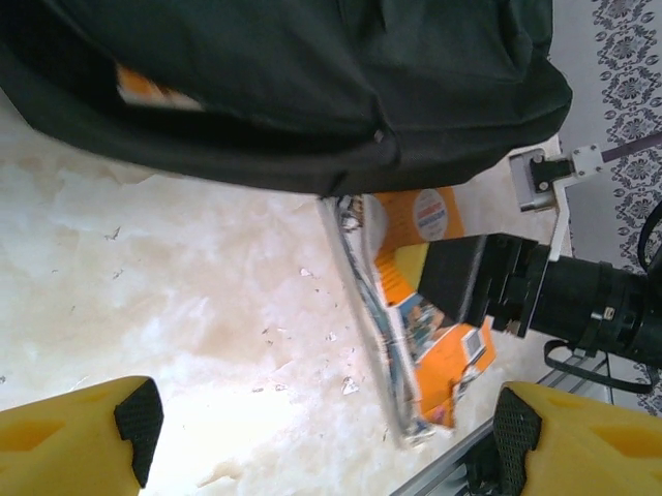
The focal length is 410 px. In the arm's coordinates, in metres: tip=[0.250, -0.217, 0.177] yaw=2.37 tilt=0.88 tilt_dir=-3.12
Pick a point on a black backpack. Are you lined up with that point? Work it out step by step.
Black backpack: pixel (310, 83)
Where the gripper would land if lowered straight down: (129, 341)
Error right in the image ~ 0.048 m
Error up in the image ~ 0.125 m
Image right, in the arm's axes = (cos(yaw), sin(yaw)) = (cos(2.37), sin(2.37)) = (-0.717, 0.697)
Image up, in the arm's axes = (-sin(yaw), cos(yaw)) = (-0.697, -0.717)
Move = error right * image right + error up * image up = 0.048 * (-0.717, 0.697) + 0.125 * (-0.697, -0.717) = (-0.122, -0.056) m
New position = tip + move = (0.250, -0.217) + (-0.122, -0.056) = (0.128, -0.273) m
Length of the move = sqrt((-0.122)**2 + (-0.056)**2) = 0.134 m
Lined up (within 0.02 m)? 0.134 >= 0.02, so no
